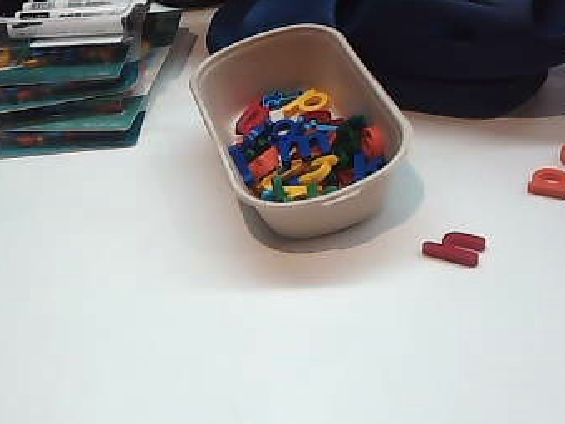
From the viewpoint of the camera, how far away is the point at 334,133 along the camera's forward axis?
52.7 cm

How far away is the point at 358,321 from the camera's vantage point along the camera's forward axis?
1.404ft

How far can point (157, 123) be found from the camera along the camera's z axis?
60.8cm

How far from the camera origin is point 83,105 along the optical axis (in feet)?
1.989

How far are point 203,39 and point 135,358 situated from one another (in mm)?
374

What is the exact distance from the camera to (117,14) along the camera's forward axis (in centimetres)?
60.5

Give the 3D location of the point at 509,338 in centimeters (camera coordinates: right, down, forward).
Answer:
(11.7, 6.6, 41.0)

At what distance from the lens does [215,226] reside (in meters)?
0.503

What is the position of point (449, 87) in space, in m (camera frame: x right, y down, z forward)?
(0.116, -0.087, 0.549)

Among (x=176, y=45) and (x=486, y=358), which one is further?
(x=176, y=45)

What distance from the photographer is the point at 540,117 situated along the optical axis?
0.552 m

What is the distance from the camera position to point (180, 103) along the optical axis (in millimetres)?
625

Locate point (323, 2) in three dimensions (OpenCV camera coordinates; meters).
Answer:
(0.030, -0.158, 0.582)

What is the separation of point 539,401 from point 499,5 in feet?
0.847

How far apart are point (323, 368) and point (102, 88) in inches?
12.53

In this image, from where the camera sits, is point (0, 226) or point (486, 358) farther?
point (0, 226)

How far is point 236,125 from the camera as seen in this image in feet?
1.876

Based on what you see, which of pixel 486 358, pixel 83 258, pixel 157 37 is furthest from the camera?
pixel 157 37

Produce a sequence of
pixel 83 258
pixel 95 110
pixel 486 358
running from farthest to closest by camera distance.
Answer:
1. pixel 95 110
2. pixel 83 258
3. pixel 486 358

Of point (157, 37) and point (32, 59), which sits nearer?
point (32, 59)

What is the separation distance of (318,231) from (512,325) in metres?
0.122

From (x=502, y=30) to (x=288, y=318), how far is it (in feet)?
0.772

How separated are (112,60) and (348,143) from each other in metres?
0.223
